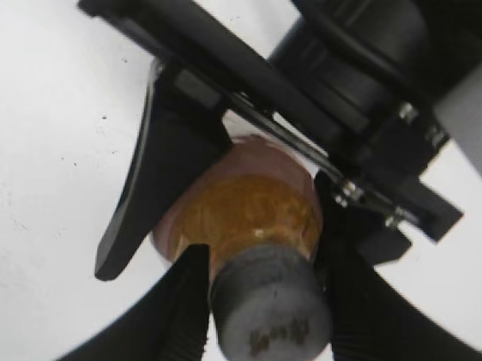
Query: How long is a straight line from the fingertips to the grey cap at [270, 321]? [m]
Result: 0.025
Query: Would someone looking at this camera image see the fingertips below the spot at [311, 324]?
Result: no
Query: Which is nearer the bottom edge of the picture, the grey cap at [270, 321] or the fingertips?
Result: the grey cap at [270, 321]
